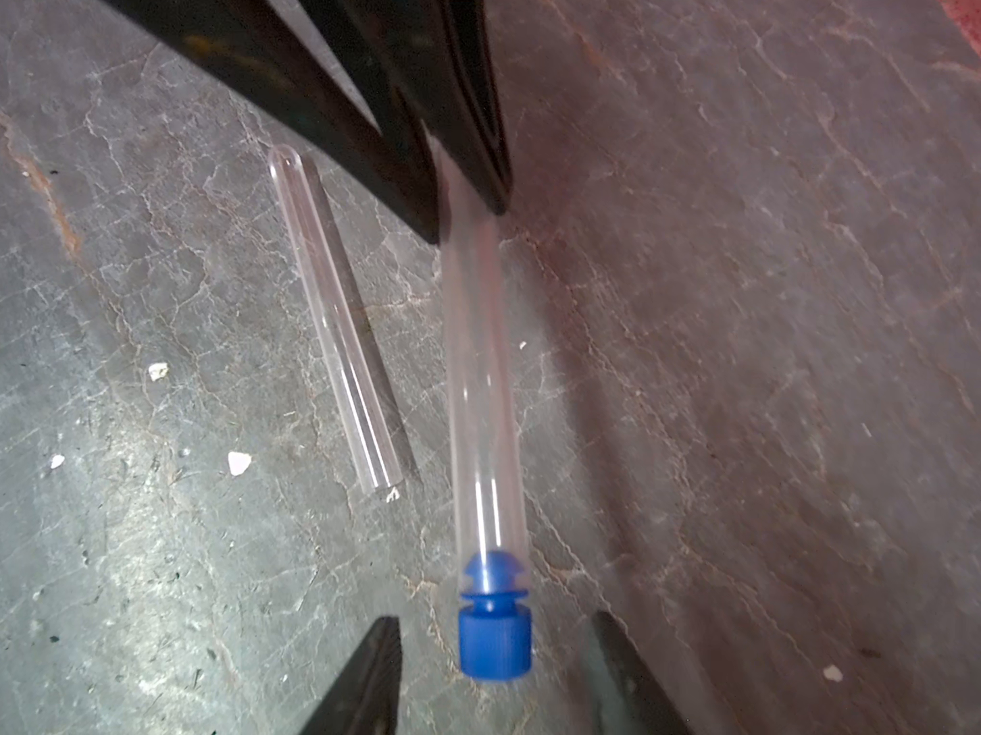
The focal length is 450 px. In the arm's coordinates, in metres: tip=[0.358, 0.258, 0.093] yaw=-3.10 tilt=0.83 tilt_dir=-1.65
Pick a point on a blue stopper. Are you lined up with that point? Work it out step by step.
Blue stopper: at (492, 640)
Spot straight below the gripper: (490, 650)
Error right in the picture: about 0.000 m
Error up in the picture: about 0.003 m
Picture right, in the arm's axes = (cos(yaw), sin(yaw)) = (cos(-3.10), sin(-3.10)) = (-0.999, -0.042)
Picture up, in the arm's axes = (-sin(yaw), cos(yaw)) = (0.042, -0.999)
Move = error right * picture right + error up * picture up = 0.000 * (-0.999, -0.042) + 0.003 * (0.042, -0.999) = (0.000, -0.003) m
Target = tip + move = (0.358, 0.258) + (0.000, -0.003) = (0.358, 0.255) m
Distance to move = sqrt(0.000^2 + (-0.003)^2) = 0.003 m
Lined up (within 0.02 m)? 0.003 < 0.02, so yes
